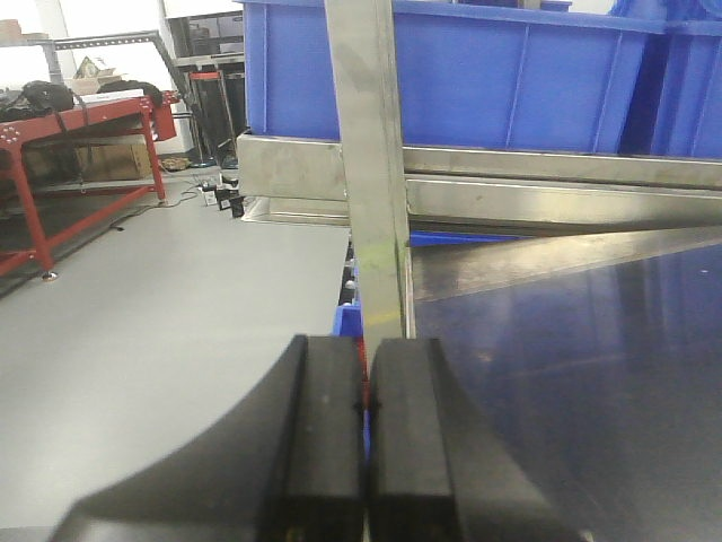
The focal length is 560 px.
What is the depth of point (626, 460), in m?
0.294
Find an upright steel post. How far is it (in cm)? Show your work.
Location: (373, 171)
Edge pixels: (346, 180), (402, 176)
Size in the image = sqrt((402 - 346)**2 + (180 - 176)**2) = 56 px
Actual size ~ 6.0 cm
Depth = focal length * actual size / size in the image = 560 * 6.0 / 56 = 60.0 cm
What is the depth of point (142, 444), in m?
1.468
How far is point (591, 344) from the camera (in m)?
0.391
